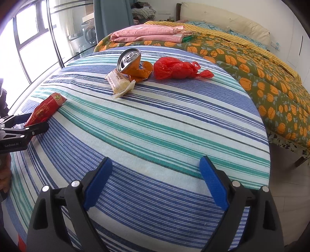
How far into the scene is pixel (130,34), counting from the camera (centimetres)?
about 40.8cm

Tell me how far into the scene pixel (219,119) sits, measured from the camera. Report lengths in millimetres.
about 150mm

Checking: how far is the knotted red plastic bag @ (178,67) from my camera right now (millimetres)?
about 192mm

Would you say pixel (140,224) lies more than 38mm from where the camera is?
yes

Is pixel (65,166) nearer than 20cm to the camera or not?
yes

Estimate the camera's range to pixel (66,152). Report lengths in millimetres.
about 120mm

